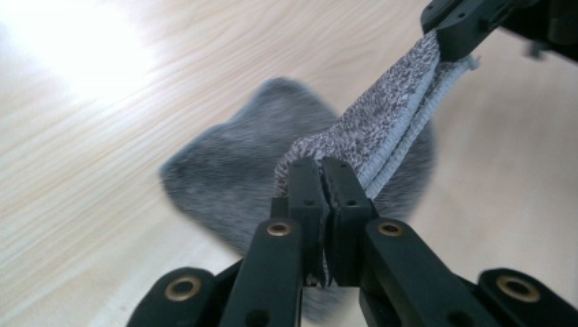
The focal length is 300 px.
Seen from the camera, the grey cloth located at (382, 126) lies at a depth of 13 centimeters.
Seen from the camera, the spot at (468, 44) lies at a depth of 15 centimeters.
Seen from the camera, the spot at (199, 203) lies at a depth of 20 centimeters.
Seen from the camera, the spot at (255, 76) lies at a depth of 28 centimeters.
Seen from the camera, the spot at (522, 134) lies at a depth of 29 centimeters.
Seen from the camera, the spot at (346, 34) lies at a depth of 34 centimeters.
